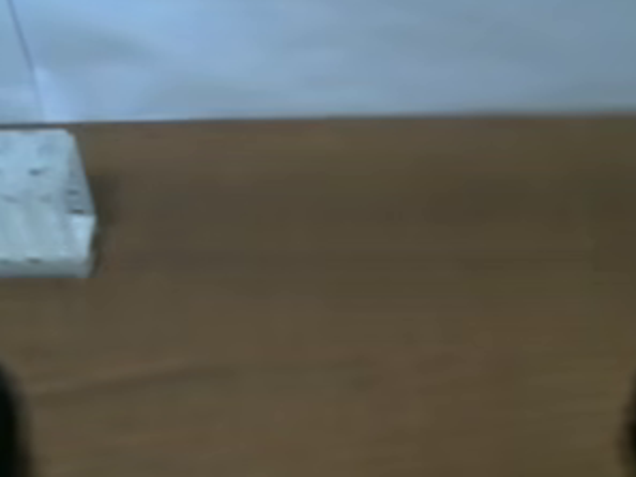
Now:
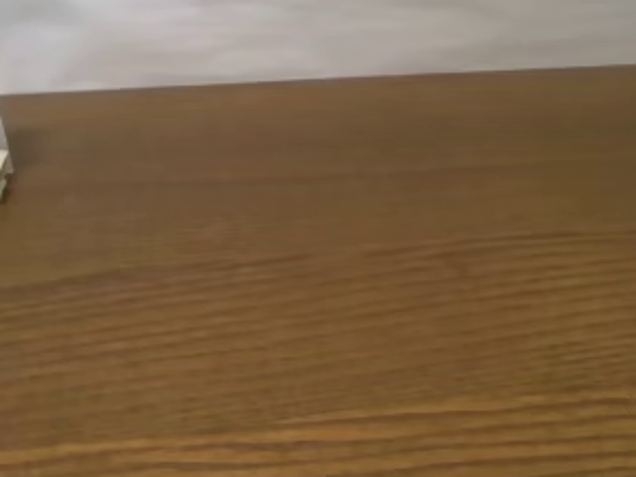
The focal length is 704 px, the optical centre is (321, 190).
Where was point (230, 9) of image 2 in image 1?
[301, 54]
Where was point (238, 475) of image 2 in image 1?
out of view
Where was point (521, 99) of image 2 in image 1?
[582, 157]
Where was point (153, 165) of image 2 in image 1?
[226, 230]
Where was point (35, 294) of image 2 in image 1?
[130, 390]
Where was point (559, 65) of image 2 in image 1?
[625, 108]
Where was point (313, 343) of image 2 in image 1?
[375, 464]
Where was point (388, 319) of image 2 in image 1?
[441, 441]
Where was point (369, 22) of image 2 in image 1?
[438, 68]
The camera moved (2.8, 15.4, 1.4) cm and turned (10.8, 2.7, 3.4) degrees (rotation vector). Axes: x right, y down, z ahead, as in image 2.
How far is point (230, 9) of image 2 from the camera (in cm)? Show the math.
In image 1: (301, 54)
Lens distortion: small
Without the rotation = (301, 54) rotated by (-10.8, -2.7, -3.4) degrees = (264, 190)
Shift in y = 190 − 9 = 181 px
Pixels from centre = 190 − 190 = 0 px
Depth = (focal length × move down − pixels from centre × move ahead) / shift = (704 × 15.4 − 0 × 1.4) / 181 = (10841.6 − 0) / 181 = 10841.6 / 181 = 59.9 cm
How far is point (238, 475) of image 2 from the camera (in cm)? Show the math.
In image 1: out of view, so can't triangulate
Depth ≈ 29.3 cm
